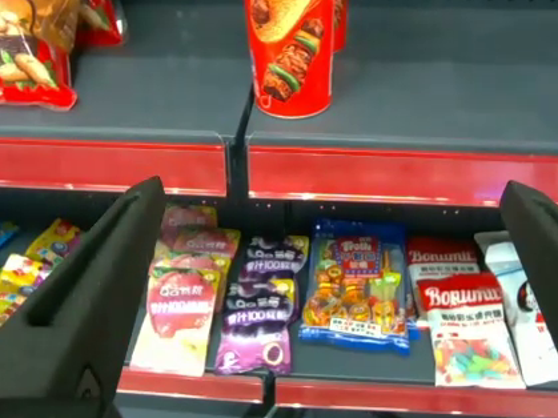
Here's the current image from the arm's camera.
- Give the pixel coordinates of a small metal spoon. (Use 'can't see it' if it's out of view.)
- can't see it
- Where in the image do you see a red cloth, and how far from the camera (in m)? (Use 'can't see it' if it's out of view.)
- can't see it
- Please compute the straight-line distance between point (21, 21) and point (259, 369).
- 0.489 metres.
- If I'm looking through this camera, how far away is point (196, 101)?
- 0.381 metres.
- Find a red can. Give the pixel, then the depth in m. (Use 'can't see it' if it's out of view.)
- (293, 33), 0.310 metres
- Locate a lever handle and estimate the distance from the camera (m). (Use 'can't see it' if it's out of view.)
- can't see it
